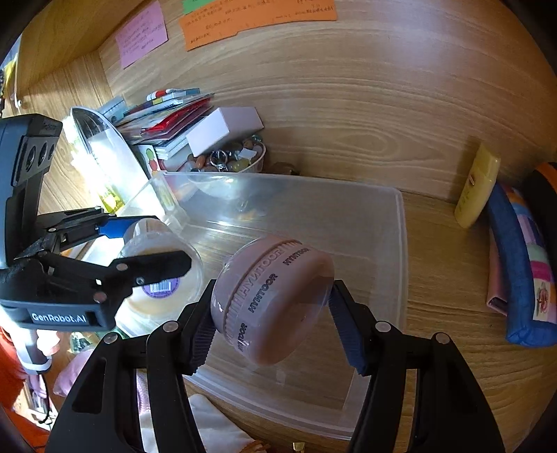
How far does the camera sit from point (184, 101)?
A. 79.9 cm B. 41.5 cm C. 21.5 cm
C. 21.5 cm
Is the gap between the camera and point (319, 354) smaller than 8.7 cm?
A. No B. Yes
A. No
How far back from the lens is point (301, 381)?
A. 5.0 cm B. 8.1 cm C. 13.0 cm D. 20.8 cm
C. 13.0 cm
